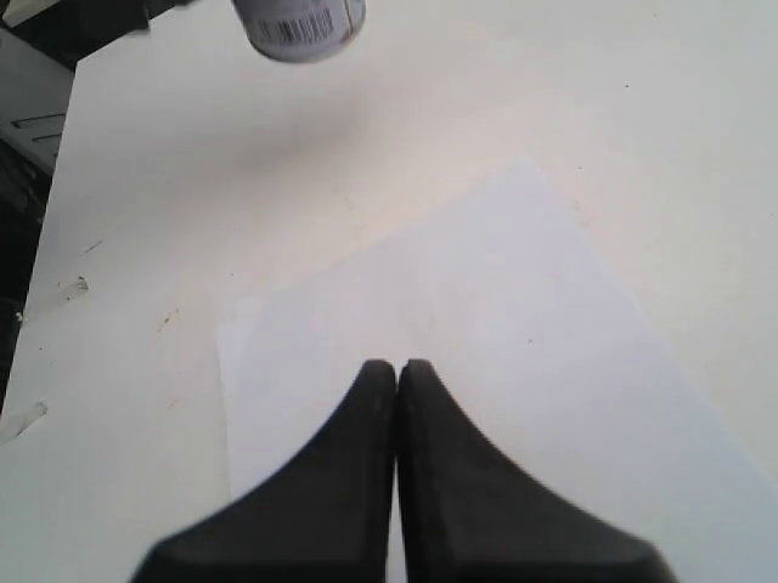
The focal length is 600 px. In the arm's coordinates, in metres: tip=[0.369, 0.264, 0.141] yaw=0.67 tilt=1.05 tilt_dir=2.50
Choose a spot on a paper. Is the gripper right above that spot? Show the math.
Paper: pixel (495, 290)
Spot straight below the gripper: (544, 572)
Gap right in the image ≈ -0.005 m
Gap up in the image ≈ 0.134 m
Image right, in the arm's axes = (cos(yaw), sin(yaw)) = (cos(0.67), sin(0.67)) = (0.784, 0.621)
Image up, in the arm's axes = (-sin(yaw), cos(yaw)) = (-0.621, 0.784)
Move = gap right * image right + gap up * image up = -0.005 * (0.784, 0.621) + 0.134 * (-0.621, 0.784) = (-0.087, 0.102) m
Target = tip + move = (0.369, 0.264) + (-0.087, 0.102) = (0.282, 0.366) m
Distance to move = sqrt((-0.087)^2 + 0.102^2) = 0.134 m
Lined up (within 0.02 m)? 0.134 >= 0.02, so no
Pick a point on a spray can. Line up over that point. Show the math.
Spray can: pixel (293, 30)
Spot straight below the gripper: (544, 572)
Gap right in the image ≈ -0.078 m
Gap up in the image ≈ 0.258 m
Image right, in the arm's axes = (cos(yaw), sin(yaw)) = (cos(0.67), sin(0.67)) = (0.784, 0.621)
Image up, in the arm's axes = (-sin(yaw), cos(yaw)) = (-0.621, 0.784)
Move = gap right * image right + gap up * image up = -0.078 * (0.784, 0.621) + 0.258 * (-0.621, 0.784) = (-0.221, 0.154) m
Target = tip + move = (0.369, 0.264) + (-0.221, 0.154) = (0.148, 0.418) m
Distance to move = sqrt((-0.221)^2 + 0.154^2) = 0.269 m
Lined up already (within 0.02 m)? 0.269 >= 0.02, so no
